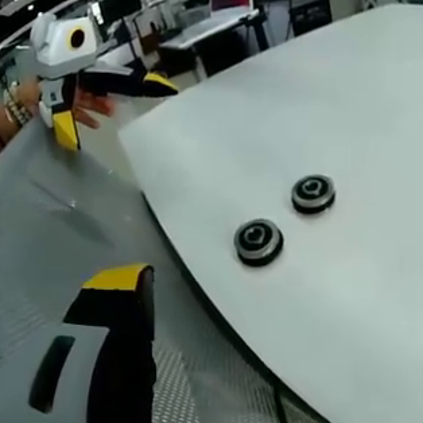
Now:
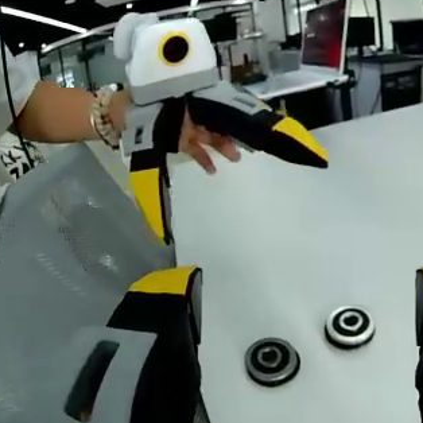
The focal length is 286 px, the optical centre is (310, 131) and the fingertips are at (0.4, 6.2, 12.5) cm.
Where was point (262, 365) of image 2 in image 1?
[250, 244]
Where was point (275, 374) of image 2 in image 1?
[263, 249]
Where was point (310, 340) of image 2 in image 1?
[281, 214]
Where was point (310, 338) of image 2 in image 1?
[281, 213]
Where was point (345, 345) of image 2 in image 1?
[312, 209]
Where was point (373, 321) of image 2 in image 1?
[330, 184]
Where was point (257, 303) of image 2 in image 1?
[224, 202]
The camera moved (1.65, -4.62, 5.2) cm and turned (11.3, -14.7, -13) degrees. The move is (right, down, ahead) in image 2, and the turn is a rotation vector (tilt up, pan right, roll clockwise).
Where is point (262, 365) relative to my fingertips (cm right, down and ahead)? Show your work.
Same point in image 1: (250, 244)
Lens distortion: too large to triangulate
Estimated depth ≈ 16.1 cm
Right of the camera ≈ -3.7 cm
Down from the camera ≈ 17.8 cm
From the fingertips = (right, down, depth) - fingertips = (-3.7, 17.8, 16.1) - (0.4, 6.2, 12.5) = (-4.1, 11.6, 3.6) cm
Is that point where the fingertips would close? no
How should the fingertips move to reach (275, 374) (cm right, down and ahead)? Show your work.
Same point in image 1: (263, 249)
Lens distortion: too large to triangulate
Estimated depth ≈ 15.4 cm
Right of the camera ≈ -2.6 cm
Down from the camera ≈ 18.1 cm
From the fingertips = (right, down, depth) - fingertips = (-2.6, 18.1, 15.4) - (0.4, 6.2, 12.5) = (-3.0, 11.9, 2.9) cm
Is that point where the fingertips would close? no
